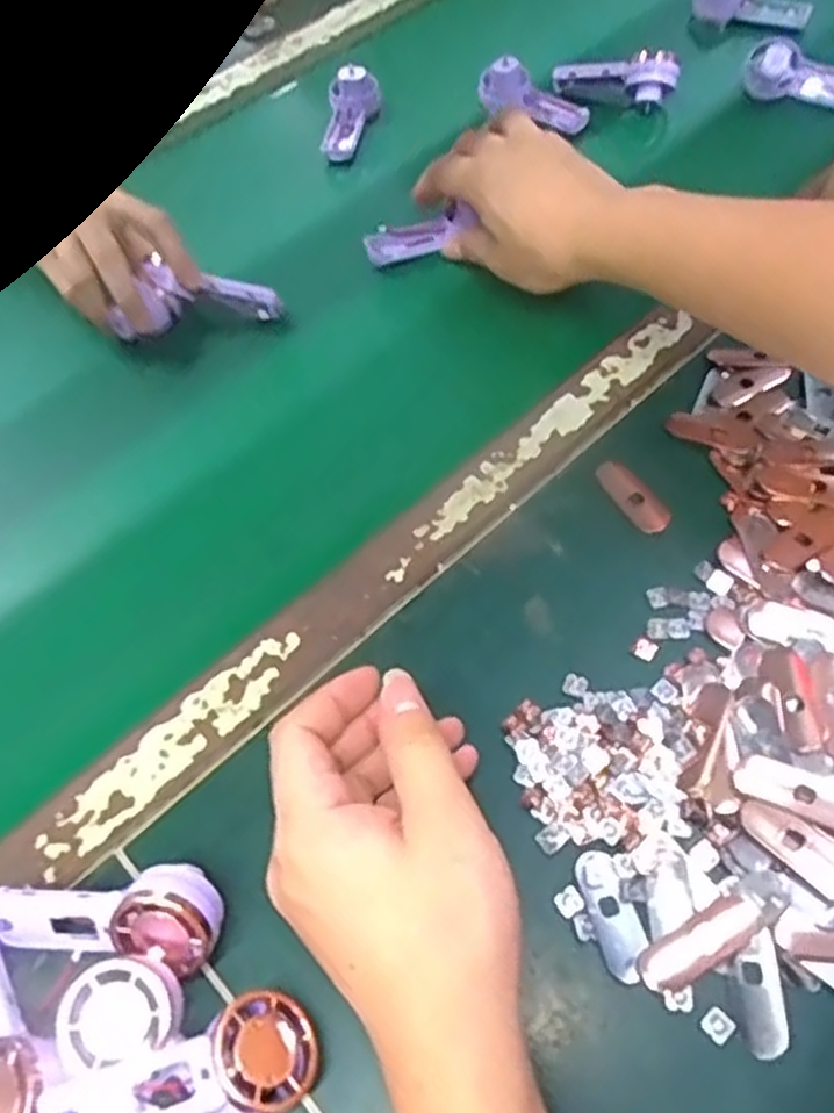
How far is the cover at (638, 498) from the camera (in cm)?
46.7
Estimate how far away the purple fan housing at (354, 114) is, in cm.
66.2
